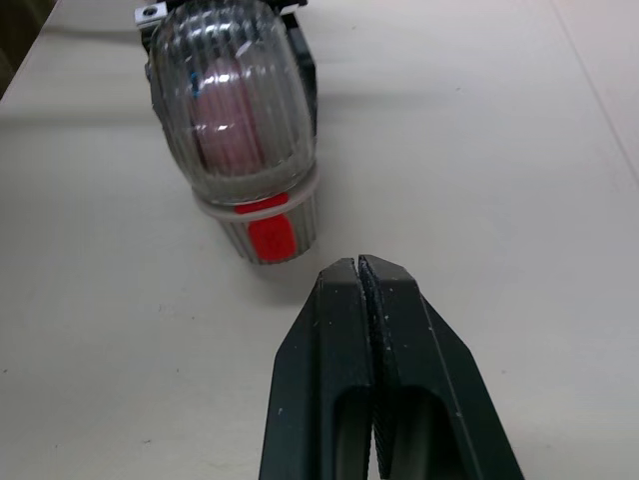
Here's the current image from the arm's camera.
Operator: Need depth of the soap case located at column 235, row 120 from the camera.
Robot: 11.9 centimetres
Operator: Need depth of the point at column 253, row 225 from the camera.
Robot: 14.2 centimetres
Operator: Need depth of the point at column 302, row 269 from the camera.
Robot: 18.1 centimetres
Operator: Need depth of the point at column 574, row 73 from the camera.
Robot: 25.3 centimetres
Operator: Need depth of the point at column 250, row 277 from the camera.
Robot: 18.1 centimetres
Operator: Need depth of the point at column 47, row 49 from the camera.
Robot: 27.8 centimetres
